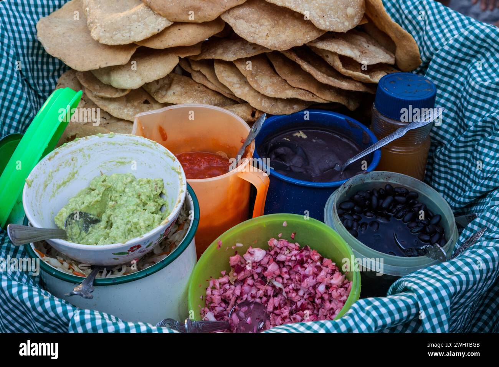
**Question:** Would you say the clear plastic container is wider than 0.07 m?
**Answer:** yes

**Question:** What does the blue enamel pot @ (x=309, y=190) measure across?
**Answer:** approximately 0.13 m

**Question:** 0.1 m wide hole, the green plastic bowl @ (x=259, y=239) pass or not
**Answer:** no

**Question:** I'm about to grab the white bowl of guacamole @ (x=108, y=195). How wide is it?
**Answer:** approximately 0.16 m

